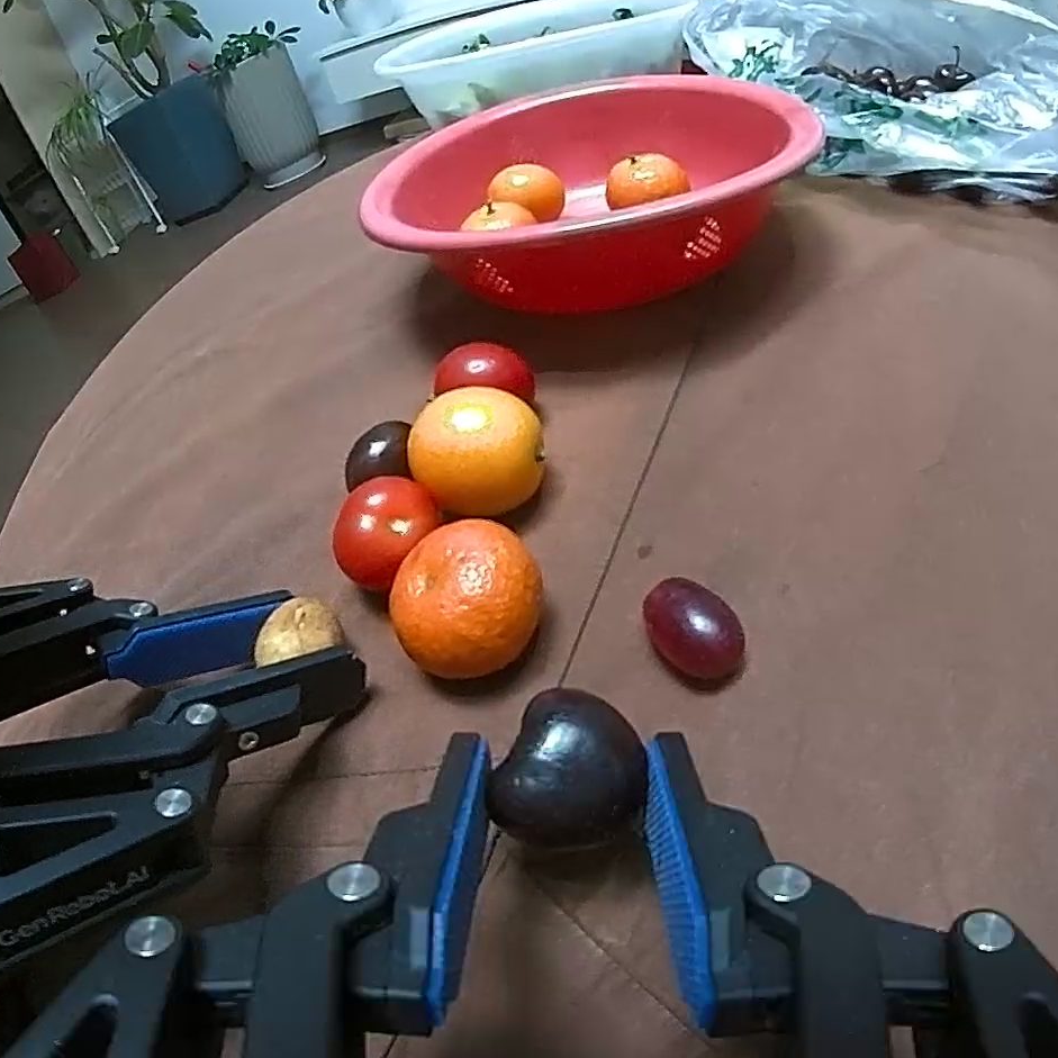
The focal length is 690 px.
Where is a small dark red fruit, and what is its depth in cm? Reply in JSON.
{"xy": [695, 633], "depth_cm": 15.4}
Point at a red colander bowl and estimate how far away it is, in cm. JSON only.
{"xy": [732, 136], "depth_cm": 27.1}
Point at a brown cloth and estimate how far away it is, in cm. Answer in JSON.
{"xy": [1020, 506], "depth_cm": 16.8}
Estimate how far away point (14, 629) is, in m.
0.145
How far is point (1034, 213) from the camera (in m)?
0.256
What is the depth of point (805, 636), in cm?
16.1
